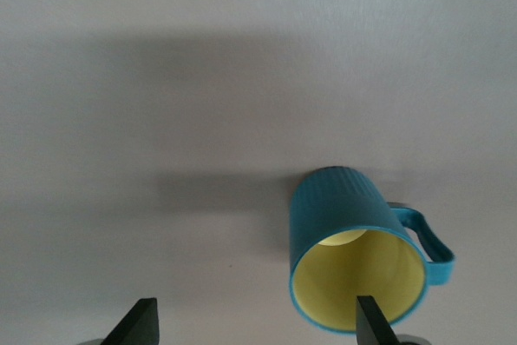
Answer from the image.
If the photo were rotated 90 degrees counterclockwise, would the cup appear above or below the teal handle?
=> below
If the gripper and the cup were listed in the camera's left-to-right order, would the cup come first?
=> no
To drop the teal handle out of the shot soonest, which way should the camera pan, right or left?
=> left
